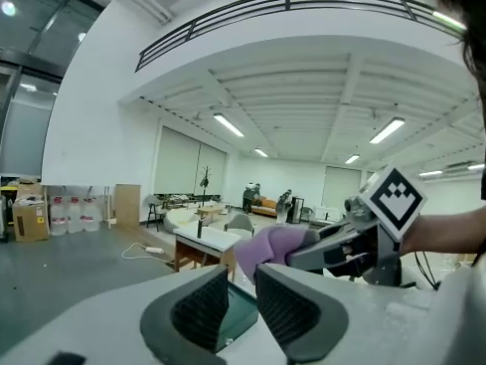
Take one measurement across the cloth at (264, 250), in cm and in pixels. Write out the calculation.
True size ~ 10.5 cm
Edge pixels: (240, 266), (303, 226)
Size in the image = sqrt((303 - 240)**2 + (266 - 226)**2) = 75 px
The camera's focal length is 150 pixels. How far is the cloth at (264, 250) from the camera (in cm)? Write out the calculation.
Depth = focal length * true size / size in the image = 150 * 10.5 / 75 = 21.0 cm
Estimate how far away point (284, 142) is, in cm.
463.2
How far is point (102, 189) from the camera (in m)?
2.04
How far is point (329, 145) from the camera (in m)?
3.69
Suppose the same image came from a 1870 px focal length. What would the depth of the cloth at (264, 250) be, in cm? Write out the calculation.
Depth = focal length * true size / size in the image = 1870 * 10.5 / 75 = 261.8 cm
